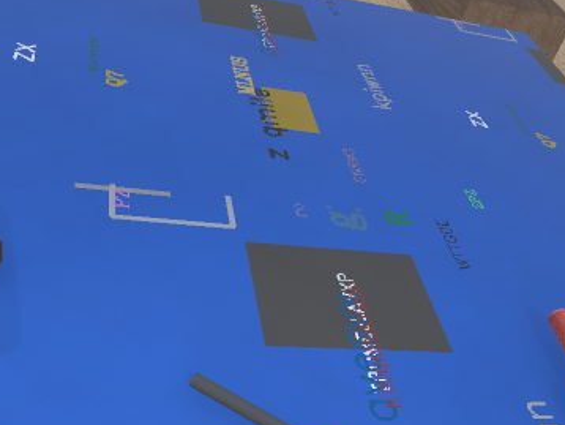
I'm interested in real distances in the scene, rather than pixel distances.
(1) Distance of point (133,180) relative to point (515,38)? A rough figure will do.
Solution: 34 cm
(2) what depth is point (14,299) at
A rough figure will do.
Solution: 21 cm
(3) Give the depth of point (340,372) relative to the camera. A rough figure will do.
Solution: 22 cm
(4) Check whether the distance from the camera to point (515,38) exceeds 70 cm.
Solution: No
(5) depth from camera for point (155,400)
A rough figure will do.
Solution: 19 cm
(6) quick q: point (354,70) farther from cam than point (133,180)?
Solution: Yes
